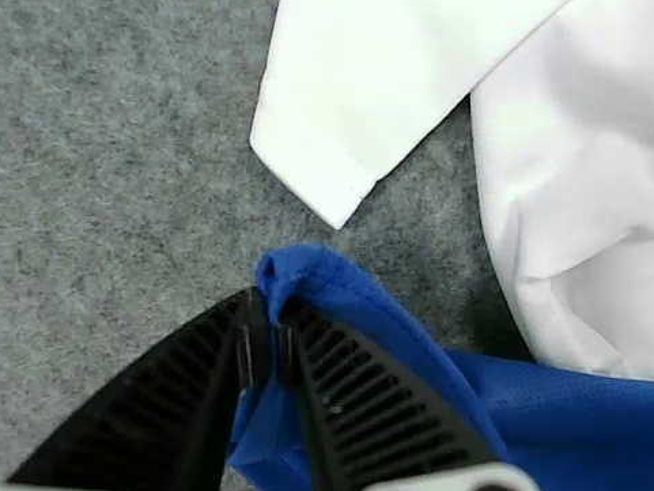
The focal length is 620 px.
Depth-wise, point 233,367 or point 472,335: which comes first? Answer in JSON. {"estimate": "point 233,367"}
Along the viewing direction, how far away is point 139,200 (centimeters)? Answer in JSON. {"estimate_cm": 16.7}
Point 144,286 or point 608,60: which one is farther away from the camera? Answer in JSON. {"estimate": "point 144,286"}
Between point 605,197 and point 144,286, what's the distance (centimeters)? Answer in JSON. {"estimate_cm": 12.2}
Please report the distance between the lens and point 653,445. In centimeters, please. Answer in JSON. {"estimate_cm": 15.4}
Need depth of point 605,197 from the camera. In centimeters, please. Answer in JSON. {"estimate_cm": 15.4}
